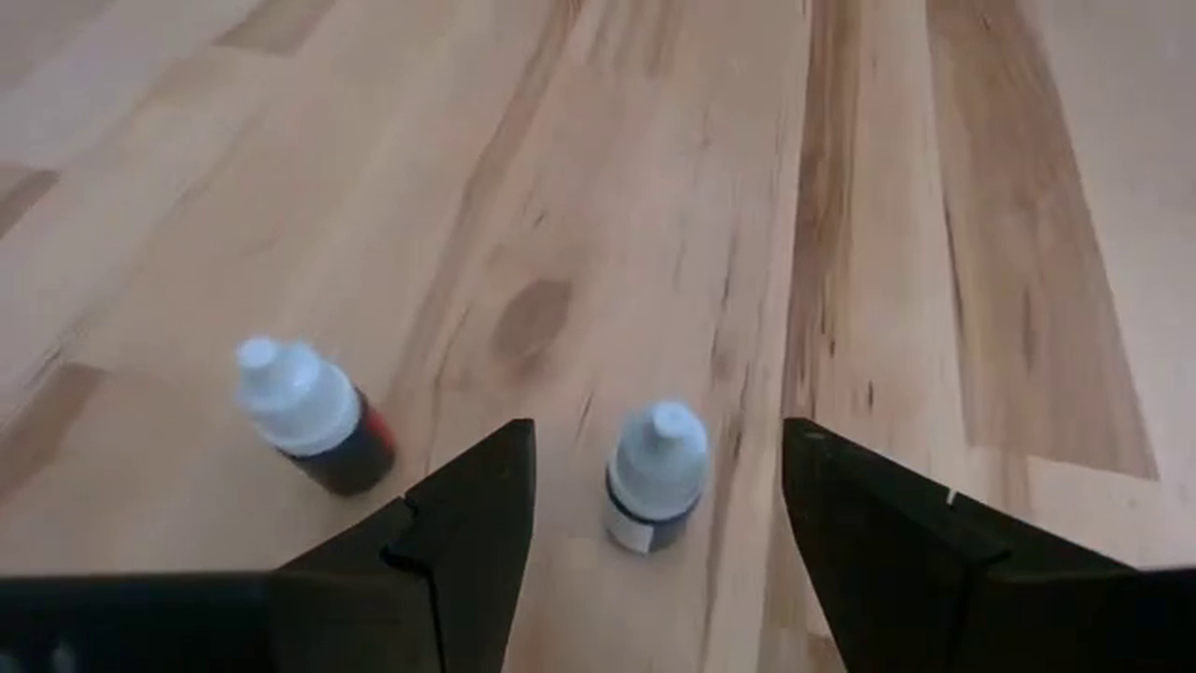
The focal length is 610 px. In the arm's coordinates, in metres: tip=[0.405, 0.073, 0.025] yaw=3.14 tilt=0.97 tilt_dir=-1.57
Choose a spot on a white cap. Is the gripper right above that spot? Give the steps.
White cap: at (653, 475)
Spot straight below the gripper: (667, 442)
Offset right in the image: about -0.003 m
Offset up in the image: about -0.007 m
Image right, in the arm's axes = (cos(yaw), sin(yaw)) = (cos(3.14), sin(3.14)) = (-1.000, 0.002)
Image up, in the arm's axes = (-sin(yaw), cos(yaw)) = (-0.002, -1.000)
Move = offset right * image right + offset up * image up = -0.003 * (-1.000, 0.002) + (-0.007) * (-0.002, -1.000) = (0.003, 0.007) m
Goal = tip + move = (0.405, 0.073) + (0.003, 0.007) = (0.408, 0.080) m
Length of the move = sqrt(0.003^2 + 0.007^2) = 0.008 m
Lined up (within 0.02 m)? 0.008 < 0.02, so yes
